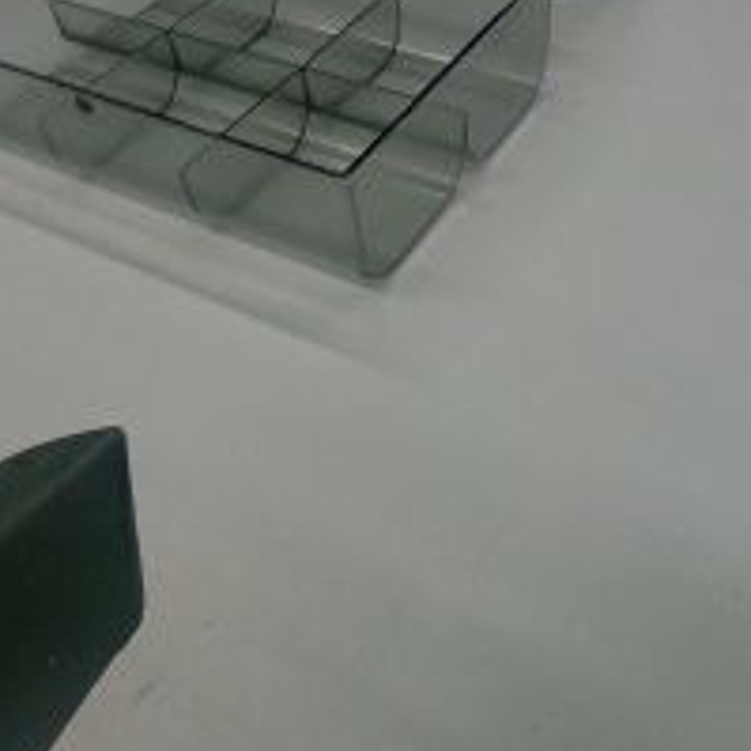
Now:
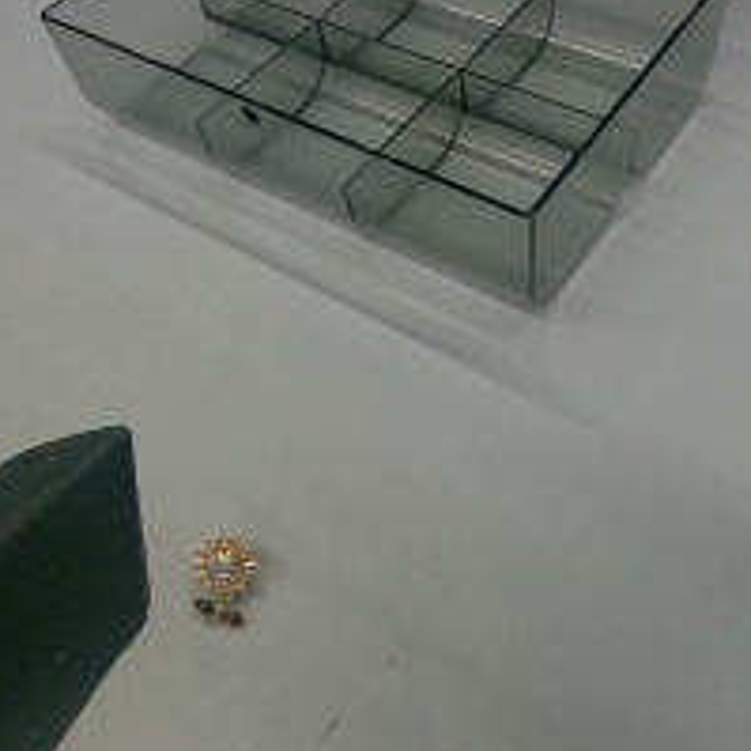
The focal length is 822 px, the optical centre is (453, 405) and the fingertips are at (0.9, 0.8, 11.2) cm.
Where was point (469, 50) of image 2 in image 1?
[312, 52]
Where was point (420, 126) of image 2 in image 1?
[262, 121]
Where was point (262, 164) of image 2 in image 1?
[114, 168]
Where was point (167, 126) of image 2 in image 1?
[17, 135]
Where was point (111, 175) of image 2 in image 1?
out of view
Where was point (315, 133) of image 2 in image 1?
[148, 118]
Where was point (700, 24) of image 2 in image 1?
[519, 17]
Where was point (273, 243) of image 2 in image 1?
[123, 240]
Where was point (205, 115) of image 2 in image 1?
[47, 115]
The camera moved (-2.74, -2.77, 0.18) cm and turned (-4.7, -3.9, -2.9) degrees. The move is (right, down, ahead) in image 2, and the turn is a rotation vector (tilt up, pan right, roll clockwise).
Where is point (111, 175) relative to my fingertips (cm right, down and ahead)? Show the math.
Match in image 1: out of view, so can't triangulate
Depth ≈ 28.2 cm
Right of the camera = (x − centre x) × depth ÷ focal length = (111 − 453) × 28.2 ÷ 822 = -11.7 cm
Down from the camera = (y − centre y) × depth ÷ focal length = (175 − 405) × 28.2 ÷ 822 = -7.9 cm
Offset = (right, down, depth) − fingertips = (-11.7, -7.9, 28.2) − (0.9, 0.8, 11.2) = (-12.6, -8.7, 17.0) cm
Between the fingers? no
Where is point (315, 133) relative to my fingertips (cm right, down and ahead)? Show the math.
Match in image 1: (148, 118)
Lens distortion: small
Without the rotation = (148, 118) rotated by (4.7, 3.9, 2.9) degrees = (218, 33)
Shift in y = 33 − 133 = -100 px
Pixels from centre = 33 − 405 = -372 px
Depth = (focal length × move down − pixels from centre × move ahead) ÷ shift = (822 × (-2.77) − (-372) × 0.18) ÷ (-100) = (-2276.94 − (-66.96)) ÷ (-100) = -2209.98 ÷ (-100) = 22.1 cm
Right of the camera = (x − centre x) × depth ÷ focal length = (315 − 453) × 22.1 ÷ 822 = -3.7 cm
Down from the camera = (y − centre y) × depth ÷ focal length = (133 − 405) × 22.1 ÷ 822 = -7.3 cm
Offset = (right, down, depth) − fingertips = (-3.7, -7.3, 22.1) − (0.9, 0.8, 11.2) = (-4.6, -8.1, 10.9) cm
Between the fingers? no
